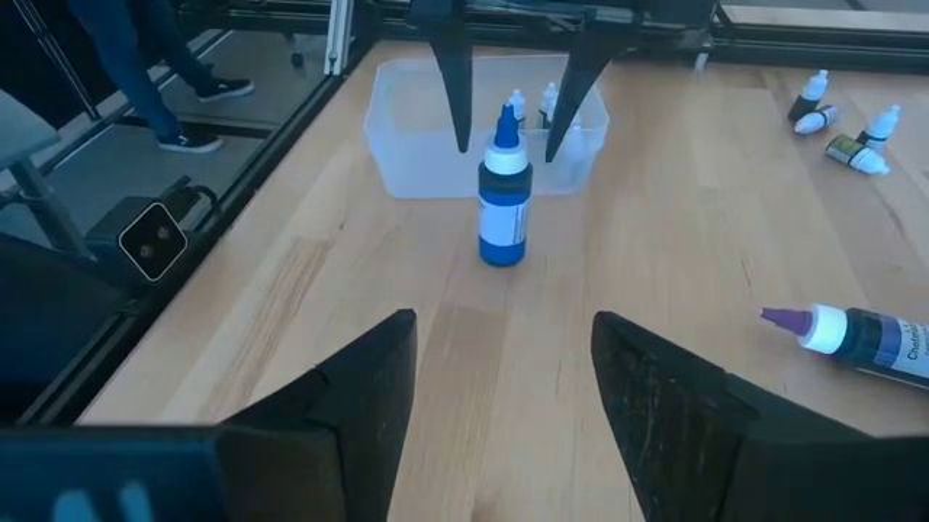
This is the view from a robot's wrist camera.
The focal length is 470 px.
Q1. Always grabbing the leftmost remaining item in view, which of the blue bottle near (504, 181) or the round white cap near (823, 338) gets picked second?
A. the blue bottle B. the round white cap
A1. B

Q2. If the dark bottle near (878, 342) tows the blue bottle near (504, 181) behind it, which way is the pair heading in the image, right or left?
A. left B. right
A2. B

Q3. Quick one, camera's view: which side of the round white cap near (823, 338) is farther from the gripper, left or right?
A. left B. right
A3. B

